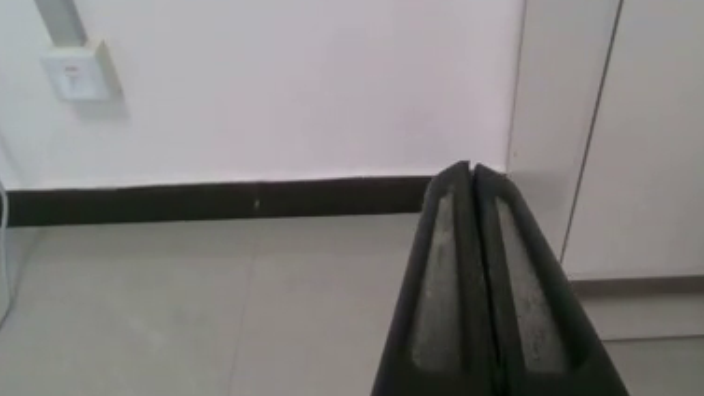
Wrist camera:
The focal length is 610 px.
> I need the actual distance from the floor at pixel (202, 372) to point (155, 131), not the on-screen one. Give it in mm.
~262 mm
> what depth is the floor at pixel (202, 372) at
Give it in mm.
~625 mm
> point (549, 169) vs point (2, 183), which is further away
point (2, 183)
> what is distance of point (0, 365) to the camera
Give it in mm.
~652 mm
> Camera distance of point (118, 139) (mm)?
~697 mm
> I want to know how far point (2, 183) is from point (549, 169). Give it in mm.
~608 mm
